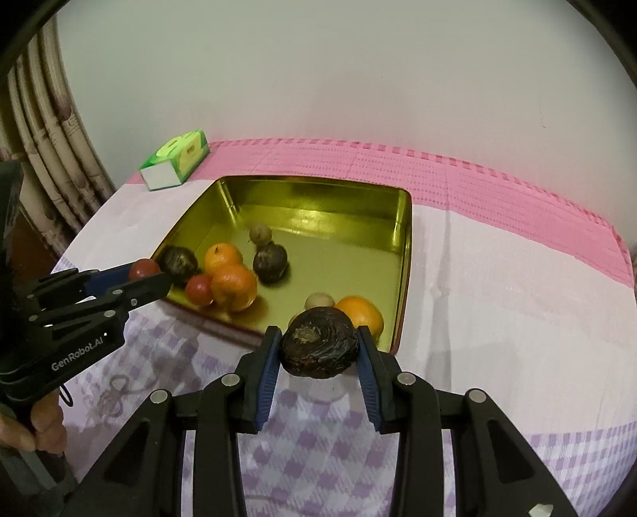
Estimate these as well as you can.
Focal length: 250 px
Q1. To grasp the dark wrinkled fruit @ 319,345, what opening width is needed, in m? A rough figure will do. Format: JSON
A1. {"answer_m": 0.03}

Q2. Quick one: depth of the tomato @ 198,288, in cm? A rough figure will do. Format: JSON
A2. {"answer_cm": 21}

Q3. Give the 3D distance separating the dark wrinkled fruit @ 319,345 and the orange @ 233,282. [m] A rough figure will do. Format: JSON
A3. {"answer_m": 0.12}

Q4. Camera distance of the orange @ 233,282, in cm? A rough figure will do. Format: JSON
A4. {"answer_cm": 19}

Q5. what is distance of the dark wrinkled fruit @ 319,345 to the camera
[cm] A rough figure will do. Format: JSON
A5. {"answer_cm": 10}

